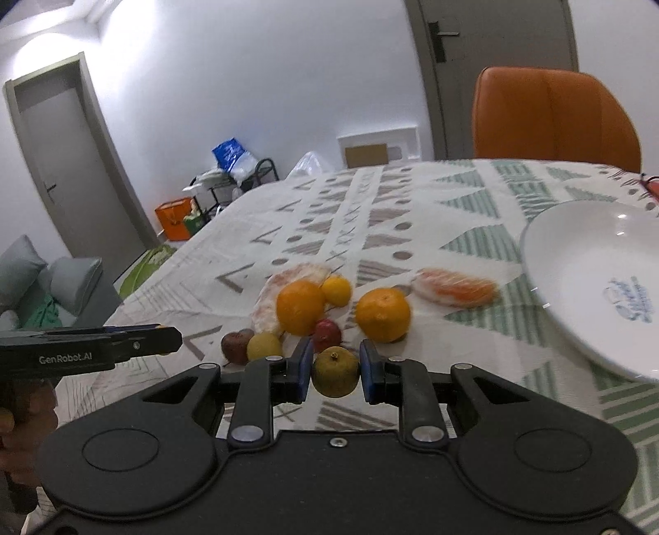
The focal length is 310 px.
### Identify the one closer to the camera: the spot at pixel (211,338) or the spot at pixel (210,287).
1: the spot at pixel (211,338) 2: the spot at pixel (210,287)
1

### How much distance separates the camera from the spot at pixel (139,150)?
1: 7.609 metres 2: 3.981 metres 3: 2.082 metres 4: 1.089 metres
3

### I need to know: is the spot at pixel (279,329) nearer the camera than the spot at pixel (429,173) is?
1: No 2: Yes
2

